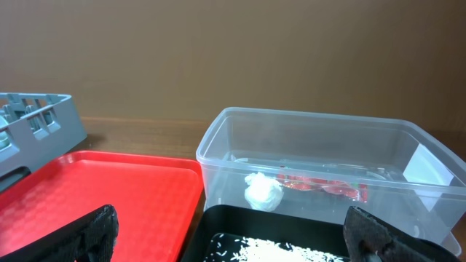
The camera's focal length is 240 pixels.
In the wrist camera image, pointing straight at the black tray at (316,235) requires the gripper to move down.
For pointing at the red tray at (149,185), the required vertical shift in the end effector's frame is down.
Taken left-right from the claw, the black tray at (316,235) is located 10.0 cm right.
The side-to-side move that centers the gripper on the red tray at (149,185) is 13.6 cm left.
